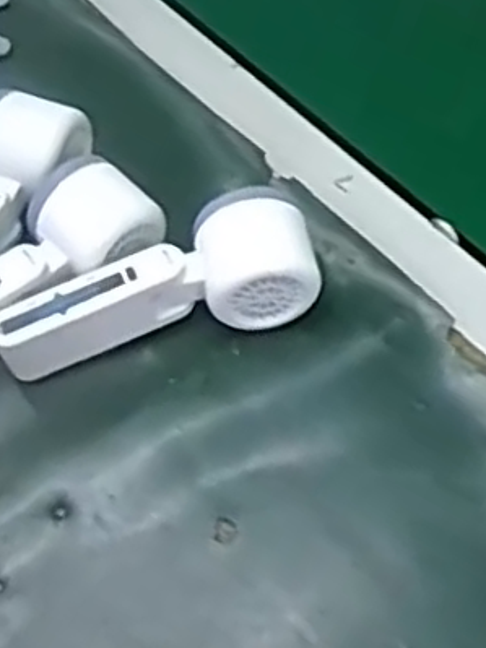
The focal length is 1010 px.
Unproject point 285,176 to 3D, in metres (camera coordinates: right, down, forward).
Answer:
(0.024, -0.085, 0.577)

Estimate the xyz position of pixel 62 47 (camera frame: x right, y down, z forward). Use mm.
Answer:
(-118, -180, 643)

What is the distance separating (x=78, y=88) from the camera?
2.038 ft

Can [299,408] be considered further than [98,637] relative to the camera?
Yes

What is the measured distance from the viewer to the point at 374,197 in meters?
0.59

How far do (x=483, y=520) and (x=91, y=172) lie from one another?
10.23 inches

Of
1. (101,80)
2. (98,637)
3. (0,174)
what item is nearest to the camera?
(98,637)

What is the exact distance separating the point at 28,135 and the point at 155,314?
12.4cm

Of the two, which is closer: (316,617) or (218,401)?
(316,617)

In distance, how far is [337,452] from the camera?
503 millimetres

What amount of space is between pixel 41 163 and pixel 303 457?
0.21 metres

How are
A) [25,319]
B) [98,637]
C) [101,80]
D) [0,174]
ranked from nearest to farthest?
[98,637] < [25,319] < [0,174] < [101,80]

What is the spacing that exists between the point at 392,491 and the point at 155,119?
0.861 ft

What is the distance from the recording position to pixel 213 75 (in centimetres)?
63.1

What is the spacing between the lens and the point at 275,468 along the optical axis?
1.633ft

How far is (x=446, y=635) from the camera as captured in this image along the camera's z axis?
18.07 inches

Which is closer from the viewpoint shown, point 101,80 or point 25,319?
point 25,319

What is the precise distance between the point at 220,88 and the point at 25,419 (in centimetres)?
24.5

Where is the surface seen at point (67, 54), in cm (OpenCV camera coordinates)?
(-11.4, -17.5, 63.9)

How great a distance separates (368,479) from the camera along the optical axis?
1.626 feet

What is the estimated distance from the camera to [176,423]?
0.51m

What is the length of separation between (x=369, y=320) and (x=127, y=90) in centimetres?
21.6

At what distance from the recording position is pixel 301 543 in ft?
1.58
